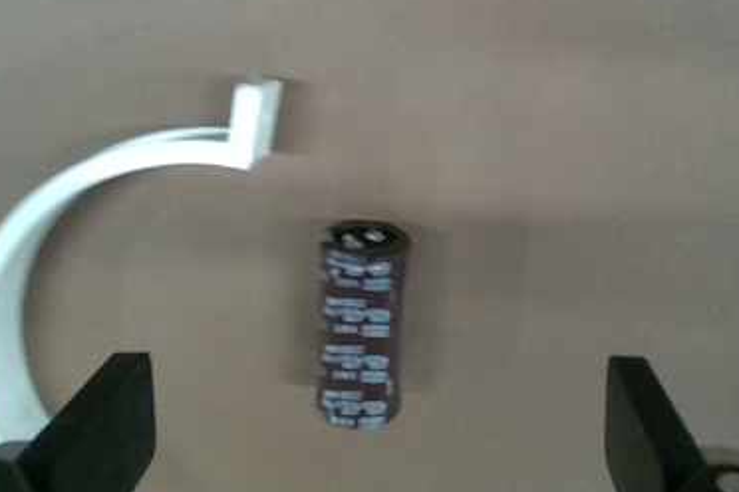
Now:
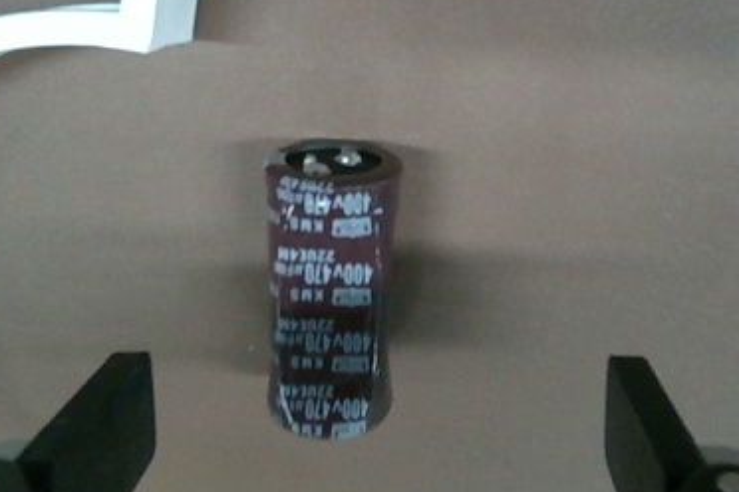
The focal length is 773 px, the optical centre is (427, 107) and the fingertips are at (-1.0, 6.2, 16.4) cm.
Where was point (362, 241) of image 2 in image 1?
[384, 293]
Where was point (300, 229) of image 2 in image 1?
[342, 285]
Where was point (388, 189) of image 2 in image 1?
[402, 259]
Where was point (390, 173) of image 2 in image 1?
[403, 248]
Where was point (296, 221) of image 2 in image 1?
[340, 279]
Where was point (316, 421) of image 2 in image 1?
[350, 416]
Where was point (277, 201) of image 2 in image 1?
[326, 265]
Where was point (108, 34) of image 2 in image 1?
[221, 158]
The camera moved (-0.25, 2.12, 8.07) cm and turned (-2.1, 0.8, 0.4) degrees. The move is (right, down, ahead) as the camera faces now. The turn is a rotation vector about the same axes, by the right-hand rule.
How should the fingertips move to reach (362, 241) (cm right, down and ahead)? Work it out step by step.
Match in image 1: (384, 293)
Lens distortion: small
Without the rotation = (384, 293) rotated by (2.1, -0.8, -0.4) degrees = (375, 264)
Parallax in y = 264 - 241 = 23 px
Pixels from centre = 264 - 107 = 157 px
Depth = (focal length * move down - pixels from centre * move ahead) / parallax = (773 * 2.12 - 157 * 8.07) / 23 = (1638.76 - 1266.99) / 23 = 371.77 / 23 = 16.2 cm
Right of the camera = (x - centre x) * depth / focal length = (362 - 427) * 16.2 / 773 = -1.4 cm
Down from the camera = (y - centre y) * depth / focal length = (241 - 107) * 16.2 / 773 = 2.8 cm
From the fingertips = (right, down, depth) - fingertips = (-1.4, 2.8, 16.2) - (-1.0, 6.2, 16.4) = (-0.4, -3.4, -0.2) cm
If I closed now, would that point be between the fingertips? no
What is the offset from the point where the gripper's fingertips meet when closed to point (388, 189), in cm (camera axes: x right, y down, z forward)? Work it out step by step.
Match in image 1: (402, 259)
Lens distortion: small
Without the rotation = (402, 259) rotated by (2.1, -0.8, -0.4) degrees = (392, 230)
Parallax in y = 230 - 189 = 41 px
Pixels from centre = 230 - 107 = 123 px
Depth = (focal length * move down - pixels from centre * move ahead) / parallax = (773 * 2.12 - 123 * 8.07) / 41 = (1638.76 - 992.61) / 41 = 646.15 / 41 = 15.8 cm
Right of the camera = (x - centre x) * depth / focal length = (388 - 427) * 15.8 / 773 = -0.8 cm
Down from the camera = (y - centre y) * depth / focal length = (189 - 107) * 15.8 / 773 = 1.7 cm
From the fingertips = (right, down, depth) - fingertips = (-0.8, 1.7, 15.8) - (-1.0, 6.2, 16.4) = (0.2, -4.5, -0.6) cm
If I closed now, would that point be between the fingertips? no
